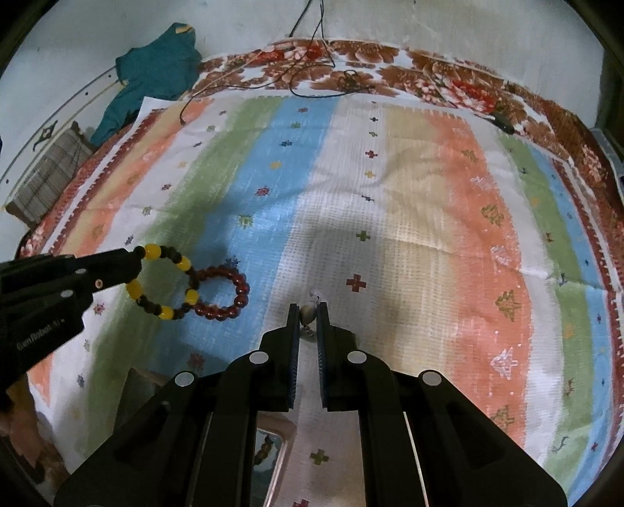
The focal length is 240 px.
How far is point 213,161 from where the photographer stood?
37.0 centimetres

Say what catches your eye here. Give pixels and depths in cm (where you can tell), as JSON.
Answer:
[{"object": "striped cloth", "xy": [390, 195], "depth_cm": 29.4}, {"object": "yellow-and-dark beaded bracelet", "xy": [164, 283]}]

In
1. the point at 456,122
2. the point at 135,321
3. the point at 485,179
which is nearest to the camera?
the point at 135,321

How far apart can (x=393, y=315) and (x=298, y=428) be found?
5.55 inches

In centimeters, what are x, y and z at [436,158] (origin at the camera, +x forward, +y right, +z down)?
(33.6, 20.7, -15.9)

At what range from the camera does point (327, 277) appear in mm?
245

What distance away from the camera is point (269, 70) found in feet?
1.885

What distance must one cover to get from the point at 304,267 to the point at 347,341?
164 mm

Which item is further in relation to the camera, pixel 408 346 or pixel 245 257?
pixel 245 257

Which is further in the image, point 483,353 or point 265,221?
point 265,221

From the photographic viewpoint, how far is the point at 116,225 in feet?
1.030

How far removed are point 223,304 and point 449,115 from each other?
0.589 metres

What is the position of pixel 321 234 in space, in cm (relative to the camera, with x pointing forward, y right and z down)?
(27.2, 1.1, -2.3)

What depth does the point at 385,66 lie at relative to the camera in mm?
526

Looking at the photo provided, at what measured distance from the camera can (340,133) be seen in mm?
382

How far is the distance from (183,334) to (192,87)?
0.813 meters

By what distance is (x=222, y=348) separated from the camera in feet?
0.711

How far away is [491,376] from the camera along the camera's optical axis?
17.4cm
